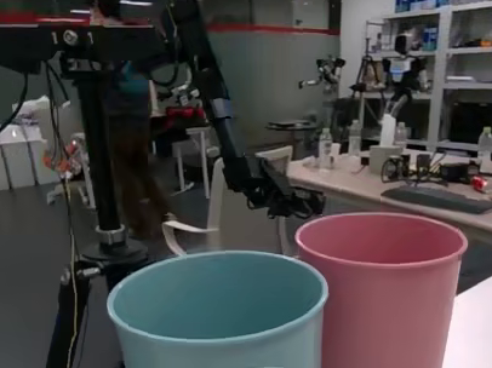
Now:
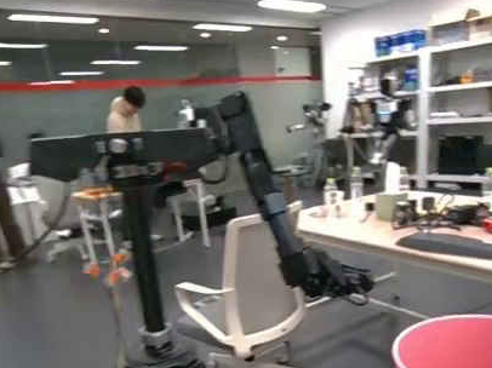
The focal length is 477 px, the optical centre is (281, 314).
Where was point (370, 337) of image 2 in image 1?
hidden
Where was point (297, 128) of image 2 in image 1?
[309, 84]
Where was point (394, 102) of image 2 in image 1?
[408, 61]
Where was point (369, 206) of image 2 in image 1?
[364, 160]
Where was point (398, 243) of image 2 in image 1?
[383, 195]
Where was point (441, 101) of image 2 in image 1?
[459, 64]
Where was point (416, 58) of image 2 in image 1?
[437, 16]
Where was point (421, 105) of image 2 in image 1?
[437, 67]
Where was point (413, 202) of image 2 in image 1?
[406, 157]
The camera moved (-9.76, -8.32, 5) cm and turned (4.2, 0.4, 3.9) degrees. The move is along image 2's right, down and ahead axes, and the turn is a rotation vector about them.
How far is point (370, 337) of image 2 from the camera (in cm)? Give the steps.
Same point in image 1: hidden, so can't triangulate
Depth ≈ 281.3 cm
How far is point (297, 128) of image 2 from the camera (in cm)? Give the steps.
Same point in image 1: (309, 84)
Lens distortion: small
Without the rotation = (309, 84) rotated by (-4.2, -0.4, -3.9) degrees = (291, 125)
Shift in x = 291 - 297 = -6 px, too small to triangulate
Depth ≈ 770.5 cm
